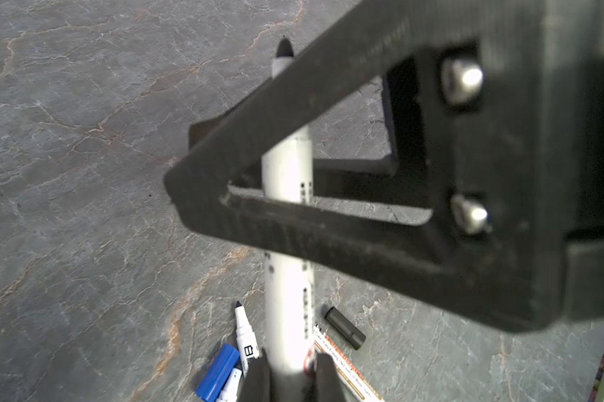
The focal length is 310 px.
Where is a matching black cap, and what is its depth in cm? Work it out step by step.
Pixel: (345, 334)
Edges: (327, 311), (362, 344)
Span in the image = √((362 − 327)² + (344 − 311)²) = 48 px
True span ≈ 3.7 cm
Depth = focal length × true span ÷ span in the image = 310 × 3.7 ÷ 48 = 23.9 cm
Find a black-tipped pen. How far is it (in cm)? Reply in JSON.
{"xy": [286, 290], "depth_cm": 7.9}
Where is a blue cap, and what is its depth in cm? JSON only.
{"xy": [217, 373], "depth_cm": 20.8}
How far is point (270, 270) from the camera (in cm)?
8.0
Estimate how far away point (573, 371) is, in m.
0.325
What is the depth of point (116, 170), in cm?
26.5
